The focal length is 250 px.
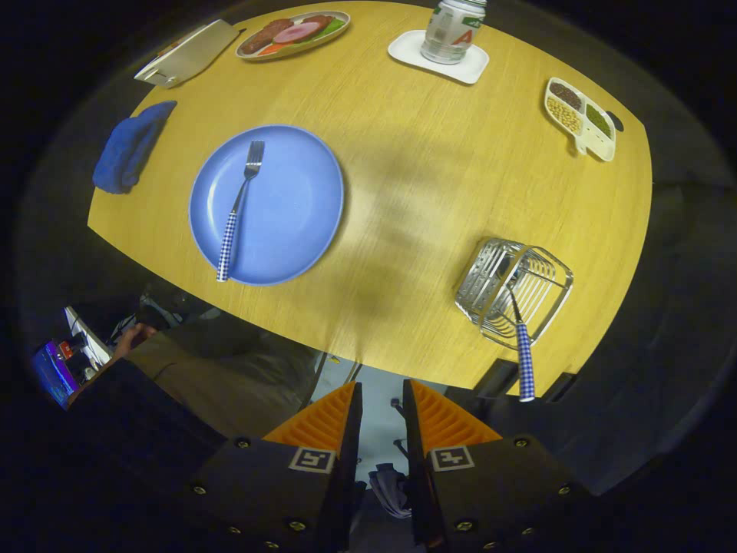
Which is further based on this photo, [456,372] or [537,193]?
[456,372]

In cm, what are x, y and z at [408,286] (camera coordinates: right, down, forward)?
(4.7, 1.4, 29.1)

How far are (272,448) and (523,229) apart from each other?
33.3 centimetres

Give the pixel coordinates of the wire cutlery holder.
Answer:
(504, 283)

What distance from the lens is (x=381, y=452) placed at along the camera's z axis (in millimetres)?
1346

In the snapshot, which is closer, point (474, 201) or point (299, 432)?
point (299, 432)

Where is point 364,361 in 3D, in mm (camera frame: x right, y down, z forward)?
(-7, 133, 322)

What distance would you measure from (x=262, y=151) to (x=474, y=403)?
1.56 m

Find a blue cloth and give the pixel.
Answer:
(131, 146)

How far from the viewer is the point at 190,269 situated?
31.1cm

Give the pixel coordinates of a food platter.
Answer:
(294, 34)

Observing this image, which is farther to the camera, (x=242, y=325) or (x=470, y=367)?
(x=242, y=325)

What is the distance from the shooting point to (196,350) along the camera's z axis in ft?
1.13

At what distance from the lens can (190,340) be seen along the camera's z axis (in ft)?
1.19

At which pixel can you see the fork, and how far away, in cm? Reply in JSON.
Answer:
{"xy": [237, 208], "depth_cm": 26.1}

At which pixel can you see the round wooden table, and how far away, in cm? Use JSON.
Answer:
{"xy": [426, 191], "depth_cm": 26.1}

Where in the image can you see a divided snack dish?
(579, 116)

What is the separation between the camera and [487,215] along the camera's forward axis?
261mm

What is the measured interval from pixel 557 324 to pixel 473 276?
18.7 centimetres

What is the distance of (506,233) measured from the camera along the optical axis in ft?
0.87

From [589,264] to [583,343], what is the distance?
0.542 feet

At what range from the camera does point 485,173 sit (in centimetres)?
24.7

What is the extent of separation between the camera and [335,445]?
74 millimetres
